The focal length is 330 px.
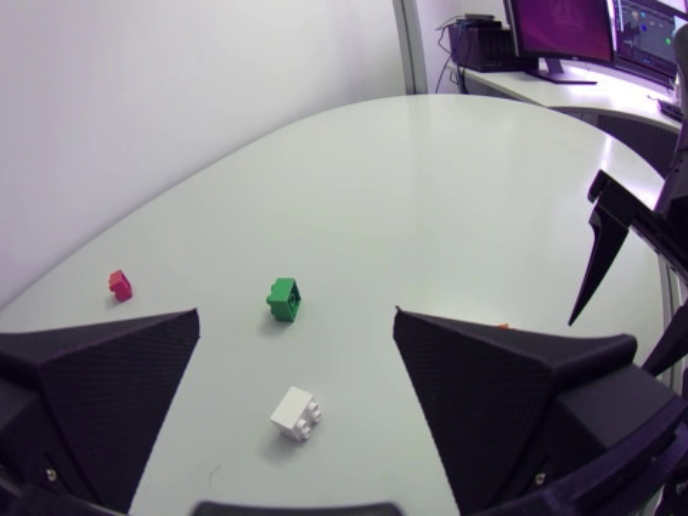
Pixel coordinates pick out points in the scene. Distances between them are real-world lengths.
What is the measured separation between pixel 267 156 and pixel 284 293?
44.7cm

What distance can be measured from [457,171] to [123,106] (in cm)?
64.5

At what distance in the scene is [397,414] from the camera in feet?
0.762

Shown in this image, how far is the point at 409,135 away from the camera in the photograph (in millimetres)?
643

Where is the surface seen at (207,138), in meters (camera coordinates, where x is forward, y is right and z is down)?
(0.675, -0.314, -0.279)

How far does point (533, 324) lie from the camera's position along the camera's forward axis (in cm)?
26.9

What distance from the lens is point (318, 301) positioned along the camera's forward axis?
13.19 inches

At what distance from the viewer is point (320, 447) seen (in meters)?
0.218

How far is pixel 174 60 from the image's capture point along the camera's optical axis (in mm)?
535

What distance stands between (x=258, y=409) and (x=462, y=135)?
2.008ft

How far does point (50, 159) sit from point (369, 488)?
695mm

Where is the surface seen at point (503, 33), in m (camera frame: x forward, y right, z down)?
(0.993, 0.708, -0.888)

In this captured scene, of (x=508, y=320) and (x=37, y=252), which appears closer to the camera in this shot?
(x=508, y=320)

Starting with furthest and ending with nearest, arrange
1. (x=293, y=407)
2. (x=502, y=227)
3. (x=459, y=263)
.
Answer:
(x=502, y=227) > (x=459, y=263) > (x=293, y=407)

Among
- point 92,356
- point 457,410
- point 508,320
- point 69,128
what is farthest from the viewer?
point 69,128

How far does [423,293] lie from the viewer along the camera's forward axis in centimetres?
32.4

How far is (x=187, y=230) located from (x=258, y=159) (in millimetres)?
254

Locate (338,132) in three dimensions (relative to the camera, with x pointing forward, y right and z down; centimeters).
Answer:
(70.9, -0.6, -28.5)

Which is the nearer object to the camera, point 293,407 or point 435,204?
point 293,407

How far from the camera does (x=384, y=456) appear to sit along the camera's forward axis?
0.679 feet

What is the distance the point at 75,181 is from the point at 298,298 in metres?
0.523

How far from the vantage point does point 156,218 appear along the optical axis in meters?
0.529

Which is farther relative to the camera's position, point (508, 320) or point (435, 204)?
point (435, 204)
